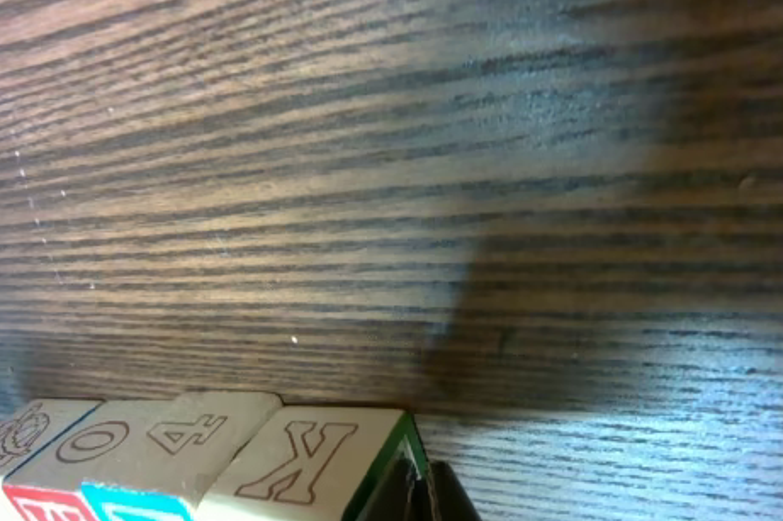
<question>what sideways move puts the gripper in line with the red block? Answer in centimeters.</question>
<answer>7.8 cm to the left.</answer>
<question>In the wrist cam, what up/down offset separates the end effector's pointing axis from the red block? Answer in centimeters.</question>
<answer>2.2 cm down.</answer>
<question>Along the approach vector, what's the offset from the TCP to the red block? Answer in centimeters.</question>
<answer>1.5 cm.</answer>
